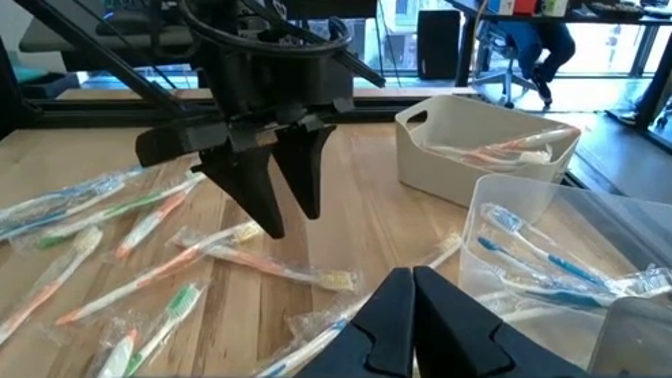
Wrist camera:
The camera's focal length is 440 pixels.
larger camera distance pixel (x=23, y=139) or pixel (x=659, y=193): Pixel (x=659, y=193)
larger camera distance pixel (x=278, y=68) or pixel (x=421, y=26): Pixel (x=421, y=26)
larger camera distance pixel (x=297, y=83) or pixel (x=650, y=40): Pixel (x=650, y=40)
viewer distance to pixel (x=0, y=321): 35 centimeters
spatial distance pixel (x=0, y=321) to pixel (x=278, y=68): 29 centimeters
